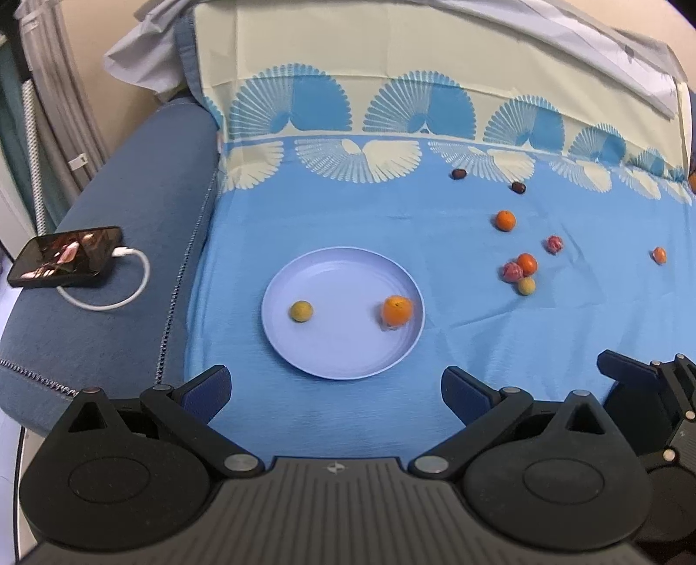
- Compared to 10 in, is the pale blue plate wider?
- no
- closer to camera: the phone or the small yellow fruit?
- the phone
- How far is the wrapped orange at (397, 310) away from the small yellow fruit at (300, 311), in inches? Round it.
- 5 in
